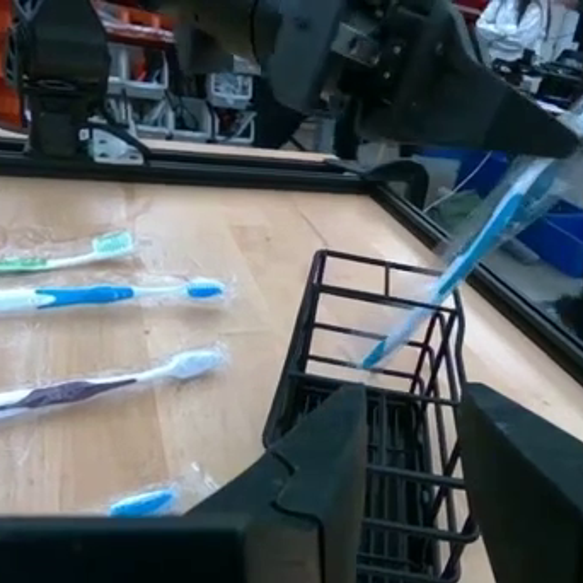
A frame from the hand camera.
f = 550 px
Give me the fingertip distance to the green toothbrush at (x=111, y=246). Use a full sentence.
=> The green toothbrush at (x=111, y=246) sits 0.414 meters from the gripper's fingertips.
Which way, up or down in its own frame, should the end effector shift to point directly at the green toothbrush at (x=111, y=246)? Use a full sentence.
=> In the end effector's frame, pointing straight at the green toothbrush at (x=111, y=246) requires the gripper to move down.
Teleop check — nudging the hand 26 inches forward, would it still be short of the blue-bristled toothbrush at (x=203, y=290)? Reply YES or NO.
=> NO.
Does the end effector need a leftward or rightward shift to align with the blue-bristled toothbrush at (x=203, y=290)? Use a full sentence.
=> Relative to my fingers, the blue-bristled toothbrush at (x=203, y=290) is on my left.
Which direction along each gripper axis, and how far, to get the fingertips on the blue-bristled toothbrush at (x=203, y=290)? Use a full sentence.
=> The TCP reaches the blue-bristled toothbrush at (x=203, y=290) after a tool-frame translation of 0.126 meters left, 0.074 meters down and 0.288 meters forward.
